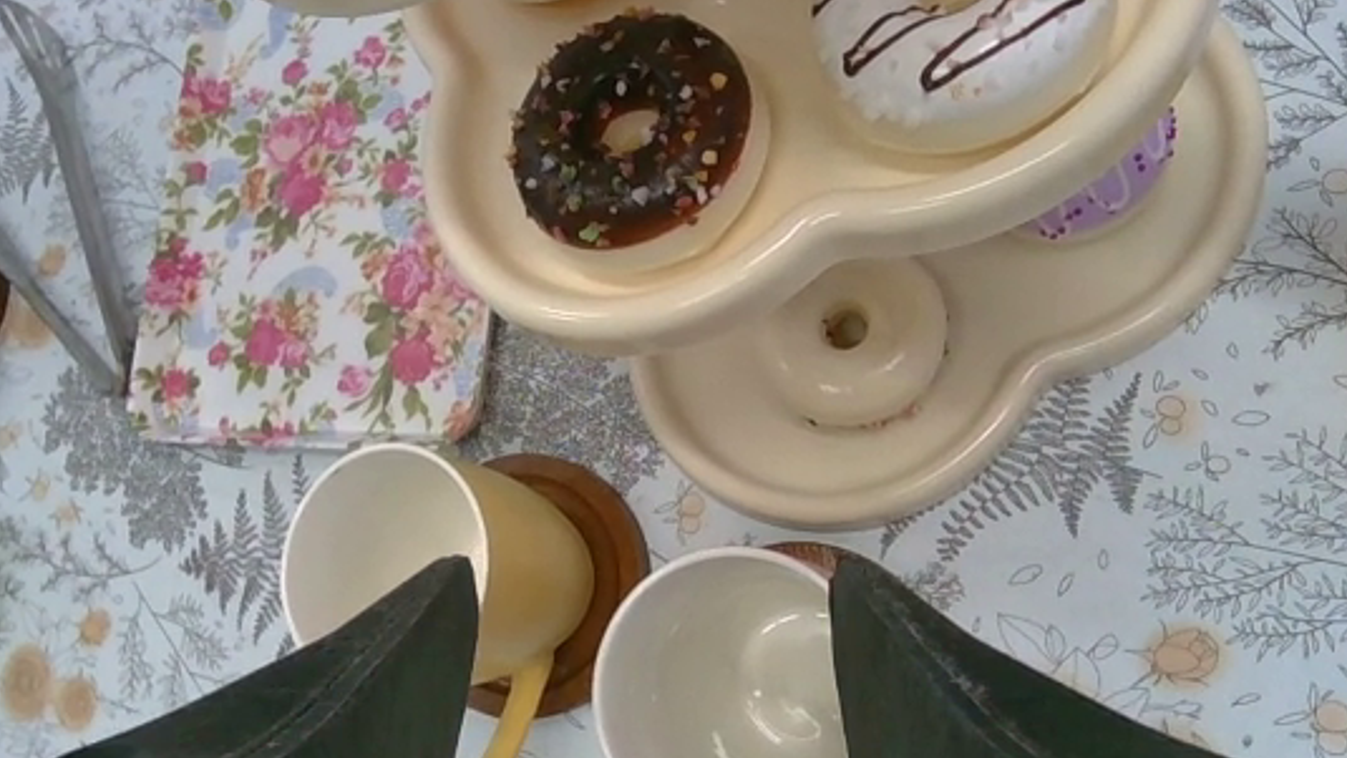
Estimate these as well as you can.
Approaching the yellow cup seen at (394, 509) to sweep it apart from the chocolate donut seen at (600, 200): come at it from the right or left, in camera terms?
Right
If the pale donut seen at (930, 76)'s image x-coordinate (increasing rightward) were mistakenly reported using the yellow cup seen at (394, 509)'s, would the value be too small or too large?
Too small
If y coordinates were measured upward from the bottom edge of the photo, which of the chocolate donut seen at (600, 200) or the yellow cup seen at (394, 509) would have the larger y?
The chocolate donut
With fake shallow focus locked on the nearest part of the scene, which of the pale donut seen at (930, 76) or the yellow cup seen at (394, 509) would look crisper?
The pale donut
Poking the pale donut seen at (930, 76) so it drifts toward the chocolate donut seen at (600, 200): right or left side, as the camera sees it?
Right
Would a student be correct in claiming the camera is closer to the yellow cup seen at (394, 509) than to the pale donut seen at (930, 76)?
No
